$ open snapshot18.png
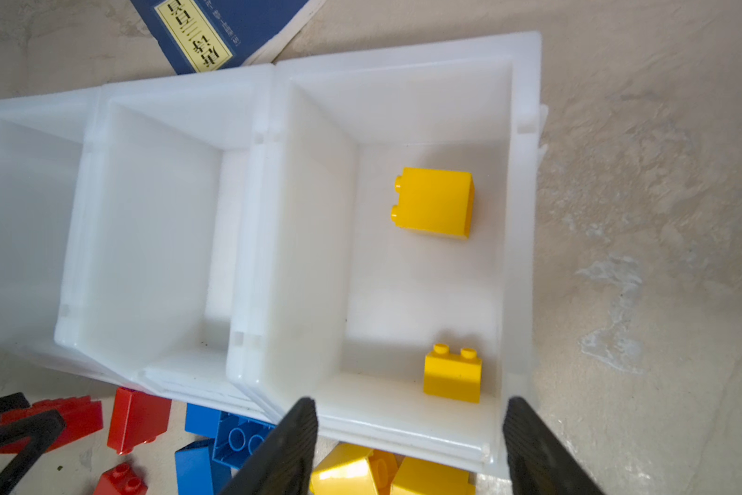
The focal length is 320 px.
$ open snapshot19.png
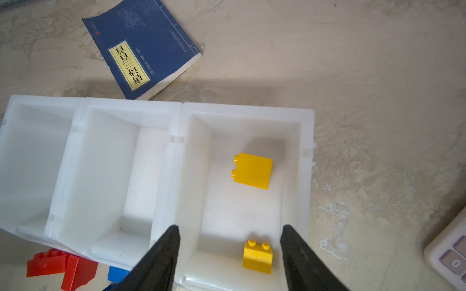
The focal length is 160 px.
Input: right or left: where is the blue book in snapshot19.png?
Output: left
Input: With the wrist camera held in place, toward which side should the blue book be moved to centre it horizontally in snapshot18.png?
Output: right
